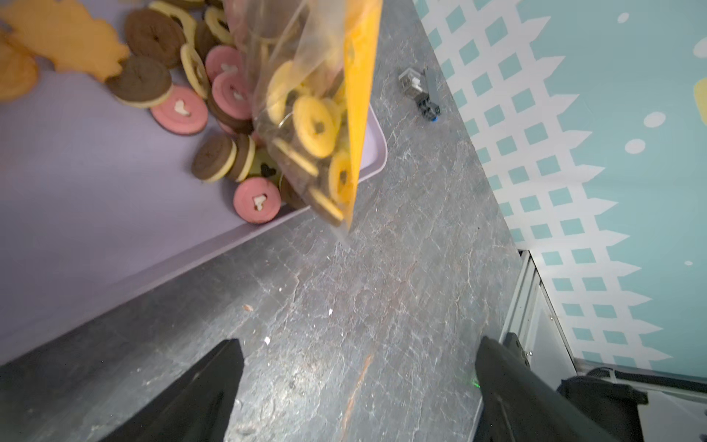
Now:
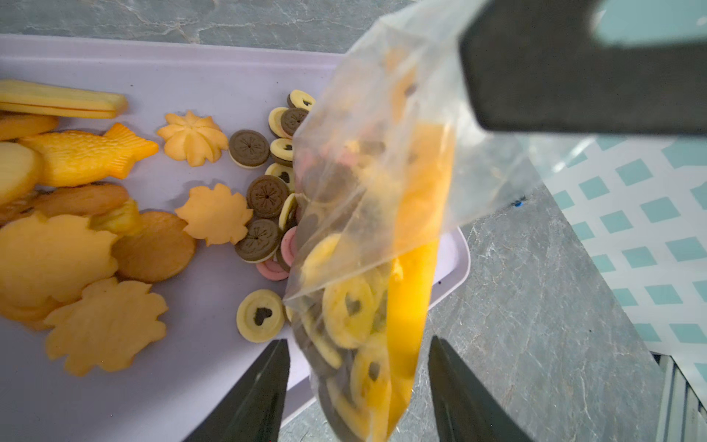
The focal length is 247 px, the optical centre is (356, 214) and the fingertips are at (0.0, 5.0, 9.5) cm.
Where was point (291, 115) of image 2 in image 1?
out of view
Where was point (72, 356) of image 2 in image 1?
out of view
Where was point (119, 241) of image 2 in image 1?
out of view
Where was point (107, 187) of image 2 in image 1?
out of view
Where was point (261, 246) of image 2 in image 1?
[150, 88]
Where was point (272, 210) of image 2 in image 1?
[164, 58]
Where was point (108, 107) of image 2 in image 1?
out of view
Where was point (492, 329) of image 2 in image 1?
[403, 218]
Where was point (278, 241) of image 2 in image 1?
[171, 89]
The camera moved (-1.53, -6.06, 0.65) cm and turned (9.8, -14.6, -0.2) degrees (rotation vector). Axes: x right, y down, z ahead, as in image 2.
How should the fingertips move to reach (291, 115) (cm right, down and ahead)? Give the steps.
Match in image 1: out of view, so can't triangulate
Estimated depth ≈ 22.1 cm
Right of the camera ≈ -5.8 cm
Down from the camera ≈ -8.3 cm
Offset = (right, down, depth) - fingertips = (-5.8, -8.3, 22.1) - (0.0, 5.0, 9.5) = (-5.8, -13.3, 12.6) cm
Between the fingers? no
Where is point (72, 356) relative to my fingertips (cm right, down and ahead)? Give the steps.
Match in image 1: out of view, so can't triangulate
Estimated depth ≈ 11.4 cm
Right of the camera ≈ -13.1 cm
Down from the camera ≈ 6.1 cm
Offset = (right, down, depth) - fingertips = (-13.1, 6.1, 11.4) - (0.0, 5.0, 9.5) = (-13.1, 1.1, 1.9) cm
Between the fingers? no
